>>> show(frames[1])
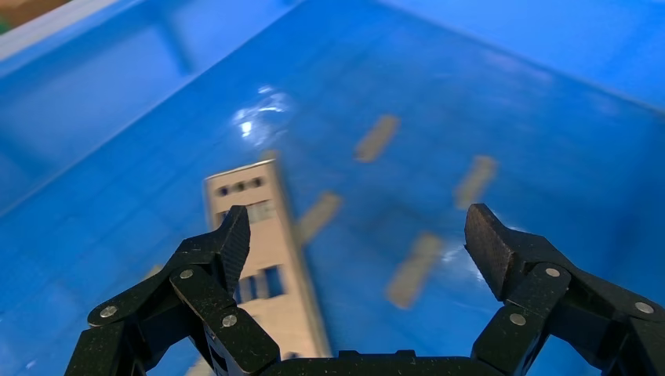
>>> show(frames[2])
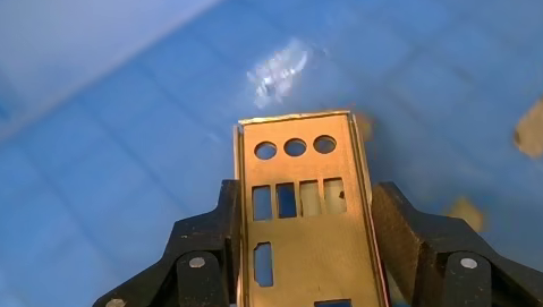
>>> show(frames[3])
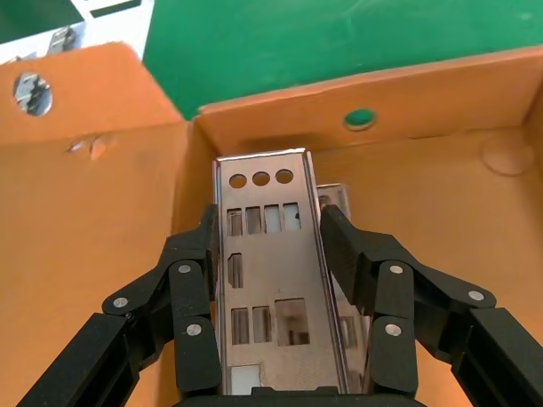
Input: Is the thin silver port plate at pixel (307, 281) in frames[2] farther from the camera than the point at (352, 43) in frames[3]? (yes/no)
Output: No.
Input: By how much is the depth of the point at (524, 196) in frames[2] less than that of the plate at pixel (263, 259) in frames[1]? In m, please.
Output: 0.033 metres.
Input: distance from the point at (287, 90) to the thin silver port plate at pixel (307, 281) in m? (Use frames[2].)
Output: 0.101 metres.
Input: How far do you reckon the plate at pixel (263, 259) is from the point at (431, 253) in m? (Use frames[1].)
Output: 0.107 metres.
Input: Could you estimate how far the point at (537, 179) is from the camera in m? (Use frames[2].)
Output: 0.187 metres.
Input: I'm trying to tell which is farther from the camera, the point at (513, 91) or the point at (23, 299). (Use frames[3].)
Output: The point at (513, 91).
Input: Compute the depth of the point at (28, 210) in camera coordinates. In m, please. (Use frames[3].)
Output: 0.207 metres.
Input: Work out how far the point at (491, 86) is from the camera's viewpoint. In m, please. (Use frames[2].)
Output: 0.216 metres.
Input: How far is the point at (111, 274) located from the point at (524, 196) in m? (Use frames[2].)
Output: 0.158 metres.
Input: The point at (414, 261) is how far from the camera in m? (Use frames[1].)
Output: 0.214 metres.
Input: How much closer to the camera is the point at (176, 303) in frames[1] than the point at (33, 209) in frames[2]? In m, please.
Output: 0.101 metres.
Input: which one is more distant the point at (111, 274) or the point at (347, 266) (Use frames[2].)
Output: The point at (111, 274).
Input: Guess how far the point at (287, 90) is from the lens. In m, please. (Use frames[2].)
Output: 0.226 metres.
